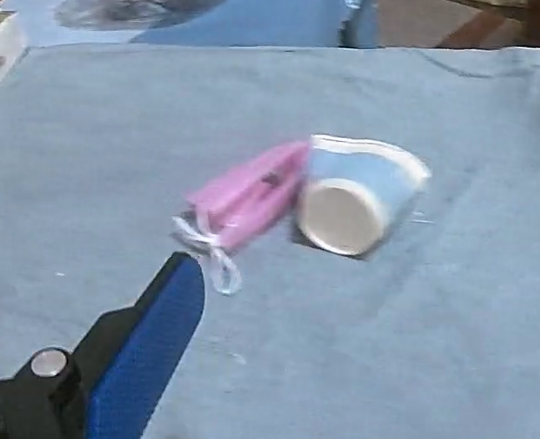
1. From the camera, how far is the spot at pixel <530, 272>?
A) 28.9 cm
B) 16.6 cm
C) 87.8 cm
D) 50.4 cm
A
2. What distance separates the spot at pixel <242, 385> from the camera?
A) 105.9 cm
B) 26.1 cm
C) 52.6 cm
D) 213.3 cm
B
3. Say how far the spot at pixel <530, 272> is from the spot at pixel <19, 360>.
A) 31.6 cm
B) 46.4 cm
A
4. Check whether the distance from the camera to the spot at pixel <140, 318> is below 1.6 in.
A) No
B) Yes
A
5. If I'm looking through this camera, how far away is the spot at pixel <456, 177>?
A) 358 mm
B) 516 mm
A
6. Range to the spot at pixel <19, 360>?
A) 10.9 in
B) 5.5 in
A
